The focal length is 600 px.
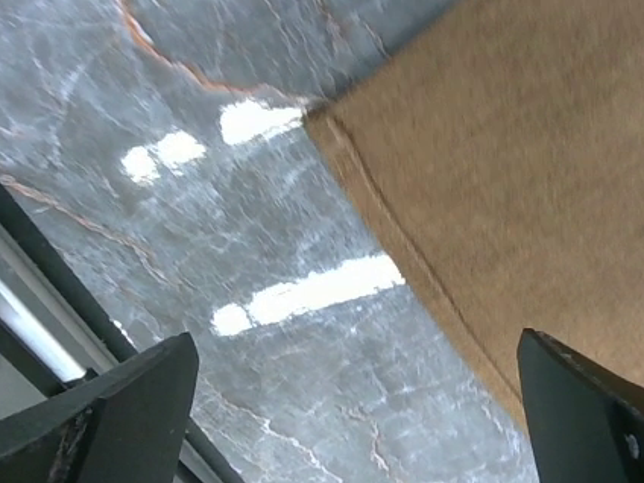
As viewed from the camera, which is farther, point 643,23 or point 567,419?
point 643,23

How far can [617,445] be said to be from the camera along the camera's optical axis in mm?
87

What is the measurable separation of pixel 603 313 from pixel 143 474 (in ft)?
0.61

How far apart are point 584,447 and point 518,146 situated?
10.7cm

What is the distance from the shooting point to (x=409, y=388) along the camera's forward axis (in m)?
0.25

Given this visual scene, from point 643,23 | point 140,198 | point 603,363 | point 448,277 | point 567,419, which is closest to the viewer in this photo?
point 567,419

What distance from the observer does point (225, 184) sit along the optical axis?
0.19 m

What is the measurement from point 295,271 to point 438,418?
0.11m

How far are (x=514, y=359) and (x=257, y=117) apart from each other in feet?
0.47

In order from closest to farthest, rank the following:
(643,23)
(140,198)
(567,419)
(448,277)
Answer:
(567,419), (643,23), (140,198), (448,277)

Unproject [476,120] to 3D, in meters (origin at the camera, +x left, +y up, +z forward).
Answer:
(-0.046, 0.036, 0.178)

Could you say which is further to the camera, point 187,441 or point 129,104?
point 187,441

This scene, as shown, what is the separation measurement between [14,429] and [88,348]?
14.4 cm

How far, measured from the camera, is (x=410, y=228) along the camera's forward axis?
200 mm

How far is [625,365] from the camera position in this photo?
24.7cm

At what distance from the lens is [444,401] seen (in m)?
0.25

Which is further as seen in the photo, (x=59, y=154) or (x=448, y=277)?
(x=448, y=277)

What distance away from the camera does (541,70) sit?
0.17m

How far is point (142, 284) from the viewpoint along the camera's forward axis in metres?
0.21

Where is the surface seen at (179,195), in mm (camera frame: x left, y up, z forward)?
(44, 14, 188)

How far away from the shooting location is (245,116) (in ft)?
0.57

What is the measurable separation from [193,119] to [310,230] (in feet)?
0.17

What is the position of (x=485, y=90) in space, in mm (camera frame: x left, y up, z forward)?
(-48, 44, 173)
